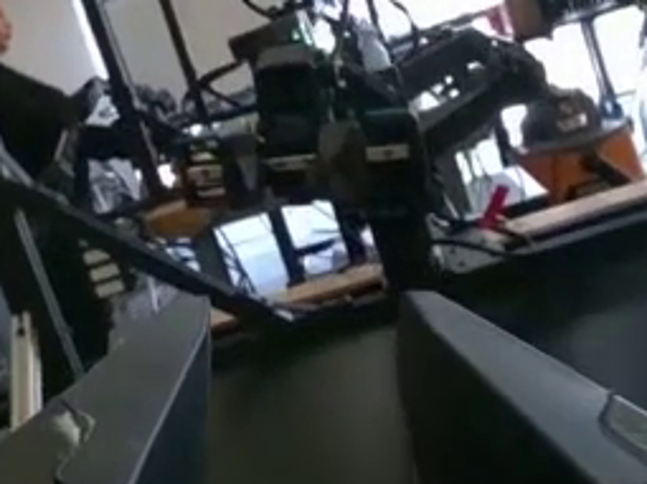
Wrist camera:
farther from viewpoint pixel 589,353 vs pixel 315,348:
pixel 315,348
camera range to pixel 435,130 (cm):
82.6
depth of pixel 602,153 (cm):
325.2
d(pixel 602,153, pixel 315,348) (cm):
274.3
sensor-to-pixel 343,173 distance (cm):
62.1
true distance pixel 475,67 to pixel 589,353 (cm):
38.4
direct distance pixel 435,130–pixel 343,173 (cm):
23.3
